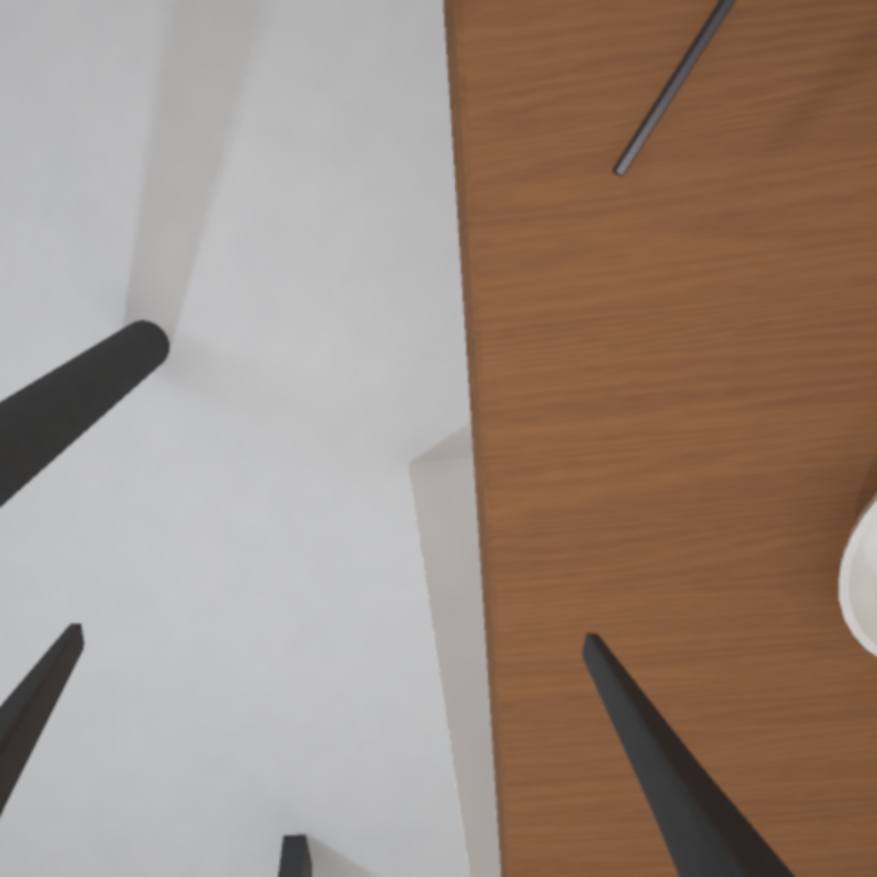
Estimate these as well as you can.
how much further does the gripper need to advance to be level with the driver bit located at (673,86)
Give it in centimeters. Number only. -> 10.2
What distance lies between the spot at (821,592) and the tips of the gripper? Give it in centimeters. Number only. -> 21.7
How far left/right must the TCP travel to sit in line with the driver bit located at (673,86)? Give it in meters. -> 0.097 right
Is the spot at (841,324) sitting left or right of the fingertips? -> right
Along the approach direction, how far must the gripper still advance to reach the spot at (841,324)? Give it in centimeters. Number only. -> 10.1
